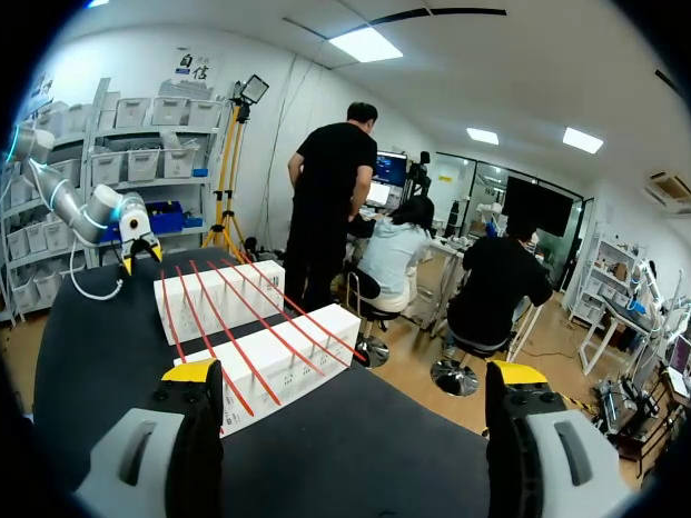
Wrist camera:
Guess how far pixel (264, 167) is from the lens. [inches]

95.3

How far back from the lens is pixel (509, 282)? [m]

1.006

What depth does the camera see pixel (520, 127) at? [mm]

2317

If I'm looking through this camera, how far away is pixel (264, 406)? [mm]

258

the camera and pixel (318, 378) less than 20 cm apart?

nope

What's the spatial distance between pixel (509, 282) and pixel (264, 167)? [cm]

255.7

